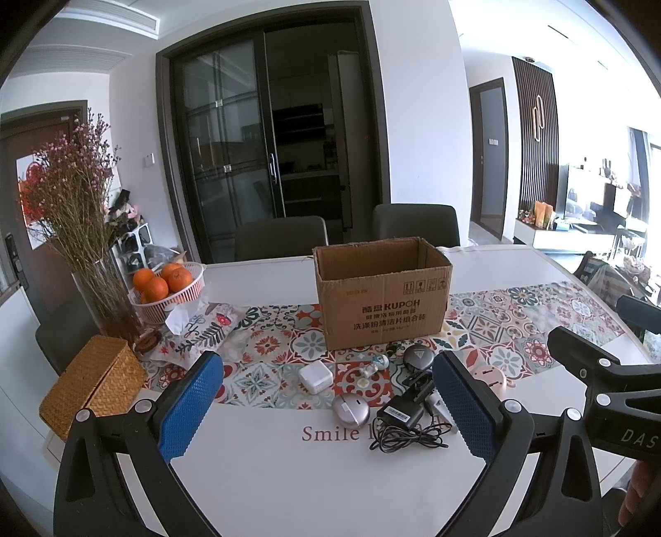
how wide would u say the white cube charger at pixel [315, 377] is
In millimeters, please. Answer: 47 millimeters.
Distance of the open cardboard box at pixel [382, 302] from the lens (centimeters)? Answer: 41.9 centimeters.
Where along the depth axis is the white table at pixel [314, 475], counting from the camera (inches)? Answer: 10.2 inches.
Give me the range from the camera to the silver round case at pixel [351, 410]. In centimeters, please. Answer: 32.2 centimeters.
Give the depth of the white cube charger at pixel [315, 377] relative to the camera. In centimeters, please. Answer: 38.0 centimeters.
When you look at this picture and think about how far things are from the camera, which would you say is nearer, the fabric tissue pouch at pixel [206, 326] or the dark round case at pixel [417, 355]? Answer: The dark round case.
